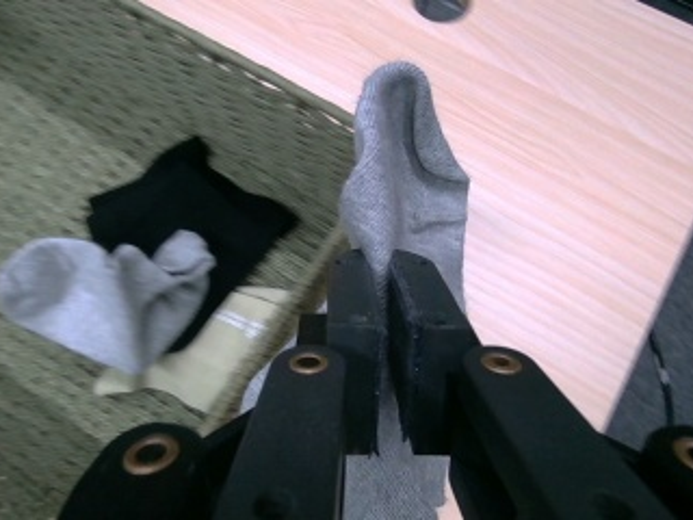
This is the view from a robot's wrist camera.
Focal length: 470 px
Q1. I'd like the distance from the camera to the point at (135, 358).
A. 410 millimetres
B. 254 millimetres
A1. B

Q2. Where along the depth axis is the point at (561, 295), counting from the camera?
A. 227 millimetres
B. 327 millimetres
A2. B

Q3. Estimate depth: the point at (585, 360).
A. 316 millimetres
B. 619 millimetres
C. 161 millimetres
A3. A

Q4. Check which of the point at (637, 430) and the point at (182, 215) is farther from the camera.
A. the point at (637, 430)
B. the point at (182, 215)
A4. A

Q5. Taking 200 millimetres as the threshold, is the point at (202, 271) beyond it from the camera?
A. Yes
B. No
A5. A

Q6. The point at (304, 215) to the point at (585, 360), how far?
A. 213 millimetres
B. 389 millimetres
A6. A

